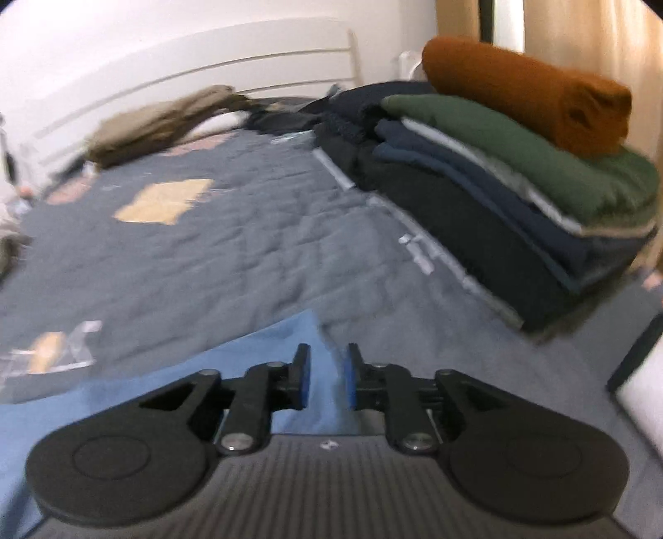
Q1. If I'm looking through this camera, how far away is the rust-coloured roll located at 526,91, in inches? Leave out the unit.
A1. 7.2

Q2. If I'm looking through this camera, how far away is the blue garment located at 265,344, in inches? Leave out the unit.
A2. 8.8

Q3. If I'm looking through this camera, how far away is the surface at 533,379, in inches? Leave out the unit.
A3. 7.5

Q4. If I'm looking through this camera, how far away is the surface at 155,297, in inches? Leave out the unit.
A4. 11.5

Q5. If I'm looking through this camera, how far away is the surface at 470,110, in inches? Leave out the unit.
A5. 9.7

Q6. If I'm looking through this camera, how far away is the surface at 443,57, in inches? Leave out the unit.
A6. 10.4

